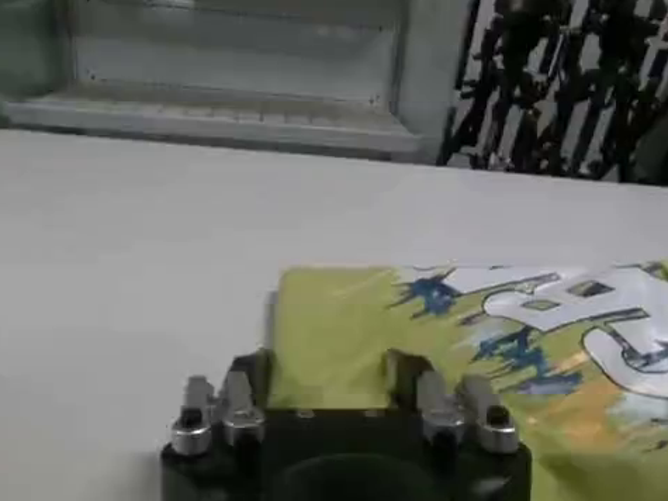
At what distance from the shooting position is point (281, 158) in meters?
0.559

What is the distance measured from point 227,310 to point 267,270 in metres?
0.054

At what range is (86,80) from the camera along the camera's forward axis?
48.60 inches

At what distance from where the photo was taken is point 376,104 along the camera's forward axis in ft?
4.414

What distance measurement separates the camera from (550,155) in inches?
49.38

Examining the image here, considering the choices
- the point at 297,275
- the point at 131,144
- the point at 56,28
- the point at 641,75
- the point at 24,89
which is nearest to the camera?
the point at 297,275

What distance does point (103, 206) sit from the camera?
37.8cm

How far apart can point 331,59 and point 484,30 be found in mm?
431

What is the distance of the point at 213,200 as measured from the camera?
1.367 feet

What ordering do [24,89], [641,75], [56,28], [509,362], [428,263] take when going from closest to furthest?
[509,362] → [428,263] → [24,89] → [56,28] → [641,75]

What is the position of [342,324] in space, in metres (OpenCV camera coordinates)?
(0.004, 0.040, 0.255)

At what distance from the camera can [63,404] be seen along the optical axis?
0.624 ft

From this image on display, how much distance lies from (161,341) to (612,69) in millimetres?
1378

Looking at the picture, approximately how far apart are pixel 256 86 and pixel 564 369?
1.232 metres

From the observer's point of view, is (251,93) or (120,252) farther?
(251,93)

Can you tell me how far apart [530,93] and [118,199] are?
0.998 m

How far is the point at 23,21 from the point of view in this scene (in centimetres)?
100.0

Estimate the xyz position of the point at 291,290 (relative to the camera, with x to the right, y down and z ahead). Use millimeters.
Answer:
(-26, 24, 278)

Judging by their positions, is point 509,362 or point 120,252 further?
point 120,252

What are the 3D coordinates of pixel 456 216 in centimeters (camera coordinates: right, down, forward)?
(11.8, -3.3, 45.9)

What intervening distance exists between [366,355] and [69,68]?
1.334 m

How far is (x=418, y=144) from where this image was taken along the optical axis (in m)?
1.029

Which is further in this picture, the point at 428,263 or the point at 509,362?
the point at 428,263
